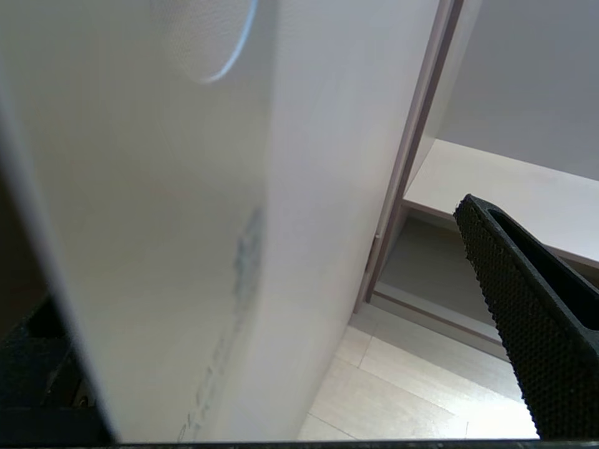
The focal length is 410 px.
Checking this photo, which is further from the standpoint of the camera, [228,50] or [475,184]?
[475,184]

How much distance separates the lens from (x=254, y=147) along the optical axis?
241 mm

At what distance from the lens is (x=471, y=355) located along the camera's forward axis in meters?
1.204

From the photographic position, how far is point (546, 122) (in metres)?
1.309

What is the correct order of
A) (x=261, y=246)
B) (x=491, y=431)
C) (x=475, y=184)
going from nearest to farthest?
(x=261, y=246) < (x=491, y=431) < (x=475, y=184)

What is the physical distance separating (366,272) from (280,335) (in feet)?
2.378

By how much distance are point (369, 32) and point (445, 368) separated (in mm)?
1007

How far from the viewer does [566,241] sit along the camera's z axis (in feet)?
3.435

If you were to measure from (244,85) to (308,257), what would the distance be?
0.296 m

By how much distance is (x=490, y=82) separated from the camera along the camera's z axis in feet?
4.315

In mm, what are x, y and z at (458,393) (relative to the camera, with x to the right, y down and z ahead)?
(415, 448, 1102)

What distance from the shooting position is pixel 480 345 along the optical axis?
3.982 ft

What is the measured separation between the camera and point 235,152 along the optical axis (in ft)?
0.719

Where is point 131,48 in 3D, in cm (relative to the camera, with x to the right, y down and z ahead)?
(-5.2, -5.4, 12.2)

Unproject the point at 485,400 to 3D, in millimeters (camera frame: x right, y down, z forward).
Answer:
(484, 461, 1098)

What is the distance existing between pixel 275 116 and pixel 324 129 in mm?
117

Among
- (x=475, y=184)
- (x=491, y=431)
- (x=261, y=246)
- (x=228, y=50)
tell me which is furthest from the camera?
(x=475, y=184)

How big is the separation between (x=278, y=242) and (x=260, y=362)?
0.153 meters

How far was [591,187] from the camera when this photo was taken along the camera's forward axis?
4.266ft

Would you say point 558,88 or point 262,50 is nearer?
point 262,50

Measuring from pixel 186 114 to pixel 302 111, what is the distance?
6.06 inches

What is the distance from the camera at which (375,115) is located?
1.873 feet

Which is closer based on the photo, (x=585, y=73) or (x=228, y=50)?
(x=228, y=50)
